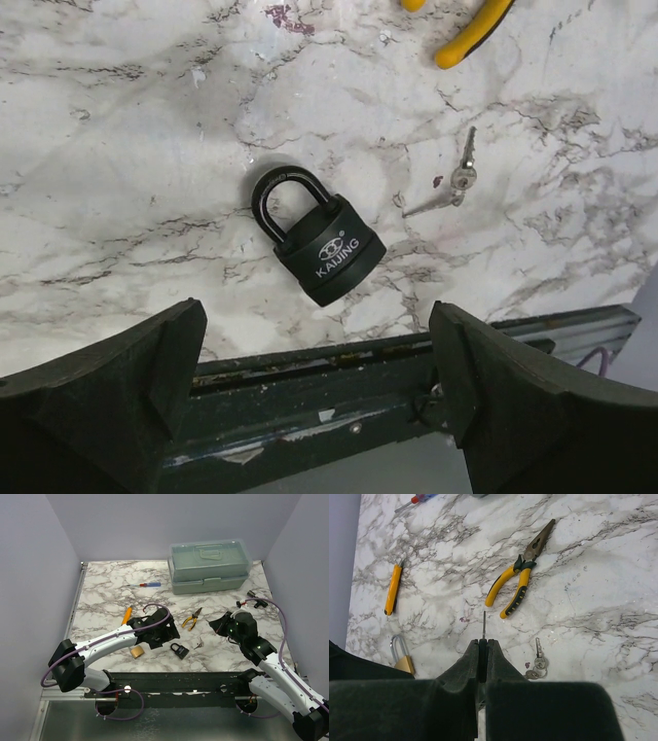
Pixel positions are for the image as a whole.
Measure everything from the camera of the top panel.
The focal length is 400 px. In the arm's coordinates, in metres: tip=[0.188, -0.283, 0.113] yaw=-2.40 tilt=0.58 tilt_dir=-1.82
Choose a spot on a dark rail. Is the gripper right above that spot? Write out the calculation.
Dark rail: at (359, 391)
Going straight down, the gripper lands at: (234, 202)
Offset right in the picture: about 0.088 m
Offset up in the picture: about -0.210 m
Picture right, in the arm's axes = (cos(yaw), sin(yaw)) = (cos(-2.40), sin(-2.40)) = (-0.737, -0.675)
Picture up, in the arm's axes = (-sin(yaw), cos(yaw)) = (0.675, -0.737)
Move = offset right * picture right + offset up * picture up = 0.088 * (-0.737, -0.675) + (-0.210) * (0.675, -0.737) = (-0.207, 0.095) m
Goal = tip + move = (0.188, -0.283) + (-0.207, 0.095) = (-0.019, -0.188) m
Length of the move = sqrt((-0.207)^2 + 0.095^2) = 0.228 m
Lined up (within 0.02 m)? 0.228 >= 0.02, so no
